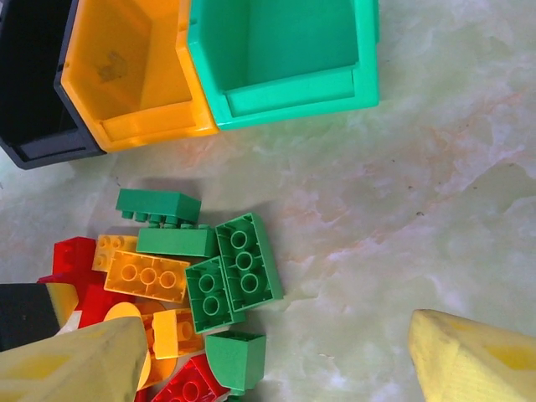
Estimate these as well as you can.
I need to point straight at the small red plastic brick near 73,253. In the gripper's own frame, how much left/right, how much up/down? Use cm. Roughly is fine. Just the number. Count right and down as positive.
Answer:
[-18, 9]
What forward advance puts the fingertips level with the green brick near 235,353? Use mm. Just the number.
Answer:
77
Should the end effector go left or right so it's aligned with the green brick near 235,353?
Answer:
left
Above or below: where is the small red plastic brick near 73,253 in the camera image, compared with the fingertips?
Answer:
above
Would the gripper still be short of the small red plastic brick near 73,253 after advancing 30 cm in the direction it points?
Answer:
no
